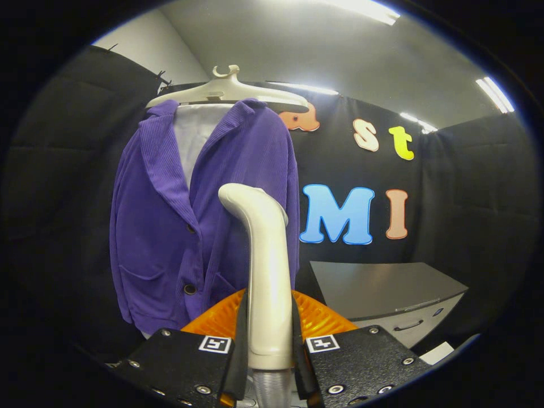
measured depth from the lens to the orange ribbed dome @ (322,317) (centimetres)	8.8
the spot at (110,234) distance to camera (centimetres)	27.8
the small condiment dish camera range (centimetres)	small condiment dish not found
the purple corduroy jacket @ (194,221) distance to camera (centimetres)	25.9
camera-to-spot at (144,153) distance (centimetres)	24.7
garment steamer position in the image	(265,266)
